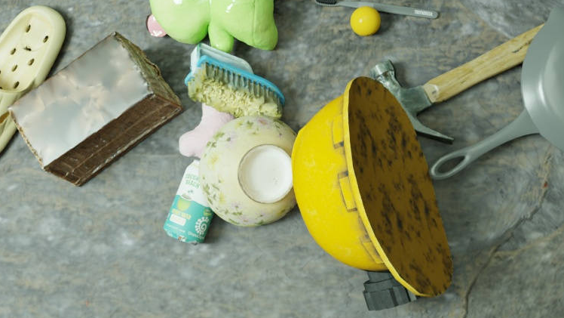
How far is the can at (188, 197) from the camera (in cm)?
89.8
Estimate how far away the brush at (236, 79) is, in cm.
91.1
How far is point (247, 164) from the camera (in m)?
0.830
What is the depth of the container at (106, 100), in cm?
92.6
